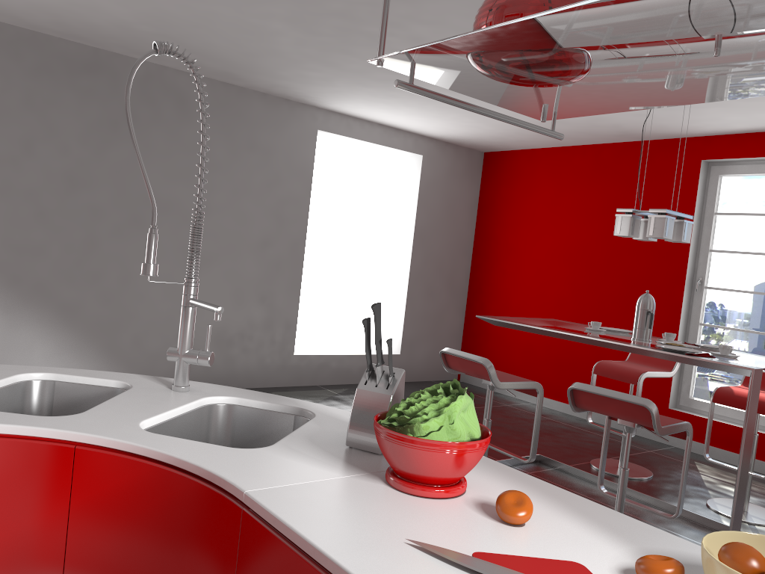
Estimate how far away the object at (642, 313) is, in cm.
373.8
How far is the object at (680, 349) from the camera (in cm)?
333.8
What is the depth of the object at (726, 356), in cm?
334.3
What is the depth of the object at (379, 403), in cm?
151.3
